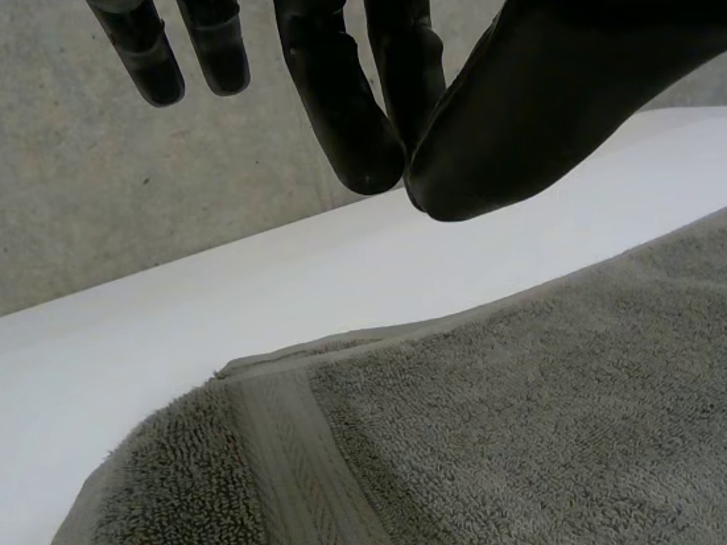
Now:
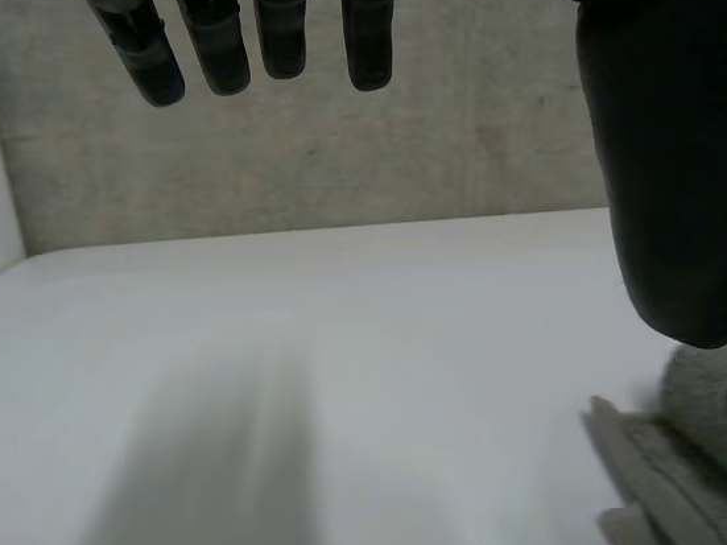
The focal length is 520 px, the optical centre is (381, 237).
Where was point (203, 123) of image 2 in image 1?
[6, 174]
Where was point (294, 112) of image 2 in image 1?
[116, 141]
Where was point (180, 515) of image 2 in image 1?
out of view
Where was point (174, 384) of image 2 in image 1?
[46, 480]
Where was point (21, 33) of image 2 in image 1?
out of view
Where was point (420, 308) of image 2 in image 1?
[305, 311]
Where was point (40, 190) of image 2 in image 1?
out of view
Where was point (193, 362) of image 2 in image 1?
[64, 446]
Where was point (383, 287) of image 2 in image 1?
[261, 301]
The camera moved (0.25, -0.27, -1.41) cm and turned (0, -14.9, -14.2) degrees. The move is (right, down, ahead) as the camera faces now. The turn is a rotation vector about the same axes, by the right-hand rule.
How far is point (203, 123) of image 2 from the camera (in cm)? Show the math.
Match in image 1: (6, 174)
Lens distortion: small
Without the rotation = (6, 174) rotated by (0, 14.9, 14.2) degrees = (204, 119)
Disparity in y = 119 - 123 = -4 px, too small to triangulate
Estimated depth ≈ 63.1 cm
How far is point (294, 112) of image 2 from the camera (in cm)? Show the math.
Match in image 1: (116, 141)
Lens distortion: small
Without the rotation = (116, 141) rotated by (0, 14.9, 14.2) degrees = (296, 108)
Disparity in y = 108 - 112 = -4 px, too small to triangulate
Estimated depth ≈ 64.3 cm
